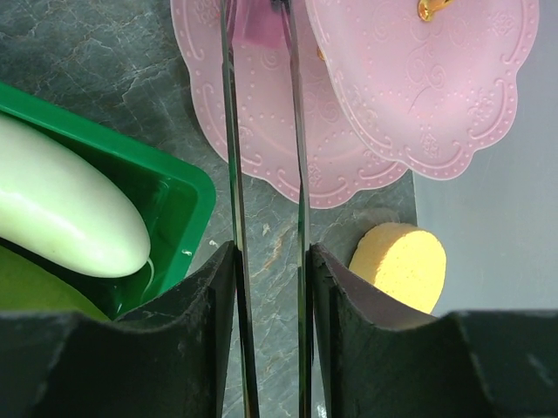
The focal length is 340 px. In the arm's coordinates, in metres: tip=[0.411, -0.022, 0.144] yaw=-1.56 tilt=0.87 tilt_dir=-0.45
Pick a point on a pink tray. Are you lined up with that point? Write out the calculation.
Pink tray: pixel (427, 91)
Spot straight below the gripper: (193, 214)
Gap right in the picture ≈ 0.123 m
Gap up in the picture ≈ 0.084 m
Picture right, in the arm's axes = (cos(yaw), sin(yaw)) = (cos(-1.56), sin(-1.56)) = (0.011, -1.000)
Picture up, in the arm's axes = (-sin(yaw), cos(yaw)) = (1.000, 0.011)
Move = gap right × picture right + gap up × picture up = 0.123 × (0.011, -1.000) + 0.084 × (1.000, 0.011) = (0.085, -0.122) m
New position = tip + move = (0.411, -0.022) + (0.085, -0.122) = (0.496, -0.144) m
Length of the move = √(0.085² + (-0.122)²) = 0.149 m
Lined up (within 0.02 m)? 0.149 ≥ 0.02, so no
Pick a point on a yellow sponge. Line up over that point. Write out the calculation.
Yellow sponge: pixel (399, 257)
Spot straight below the gripper: (193, 214)
Gap right in the picture ≈ 0.187 m
Gap up in the picture ≈ -0.051 m
Picture right, in the arm's axes = (cos(yaw), sin(yaw)) = (cos(-1.56), sin(-1.56)) = (0.011, -1.000)
Picture up, in the arm's axes = (-sin(yaw), cos(yaw)) = (1.000, 0.011)
Move = gap right × picture right + gap up × picture up = 0.187 × (0.011, -1.000) + (-0.051) × (1.000, 0.011) = (-0.049, -0.188) m
New position = tip + move = (0.411, -0.022) + (-0.049, -0.188) = (0.362, -0.210) m
Length of the move = √((-0.049)² + (-0.188)²) = 0.194 m
Lined up already (within 0.02 m)? 0.194 ≥ 0.02, so no
